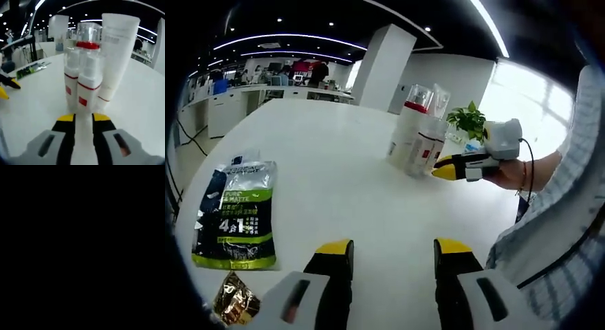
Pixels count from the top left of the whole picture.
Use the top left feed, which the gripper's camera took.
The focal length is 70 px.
Q: So how far away from us is the sachet pack at pixel 30,70 in this picture (centimetres)?
A: 28.7
Q: So how far away from us is the white tube at pixel 116,51 in this picture (centimetres)?
A: 8.8
Q: So how far away from us is point 91,103 in this picture (centimetres)?
A: 11.0
